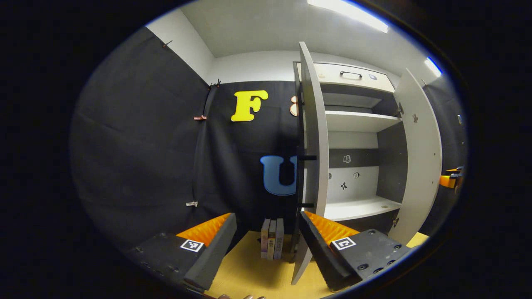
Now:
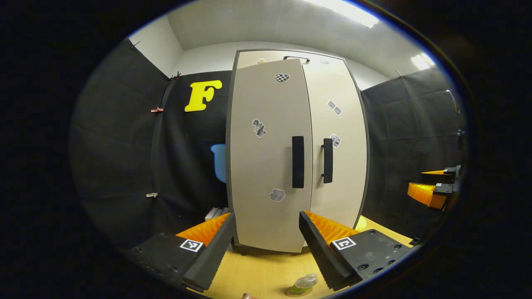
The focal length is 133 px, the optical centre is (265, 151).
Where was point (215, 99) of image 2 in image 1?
[263, 110]
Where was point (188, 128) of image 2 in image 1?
[235, 138]
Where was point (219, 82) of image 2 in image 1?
[265, 92]
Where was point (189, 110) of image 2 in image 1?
[236, 119]
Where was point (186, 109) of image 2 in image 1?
[232, 118]
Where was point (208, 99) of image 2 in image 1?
[255, 110]
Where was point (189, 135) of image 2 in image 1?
[236, 146]
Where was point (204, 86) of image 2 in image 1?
[250, 95]
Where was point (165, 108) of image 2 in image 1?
[209, 116]
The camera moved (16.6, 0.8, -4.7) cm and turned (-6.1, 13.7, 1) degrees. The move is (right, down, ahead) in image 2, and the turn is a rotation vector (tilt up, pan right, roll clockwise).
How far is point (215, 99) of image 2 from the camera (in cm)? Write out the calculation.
Match in image 1: (263, 110)
Lens distortion: too large to triangulate
Depth by eye: about 97.6 cm
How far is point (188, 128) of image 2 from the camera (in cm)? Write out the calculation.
Match in image 1: (235, 138)
Lens distortion: too large to triangulate
Depth by eye: about 90.5 cm
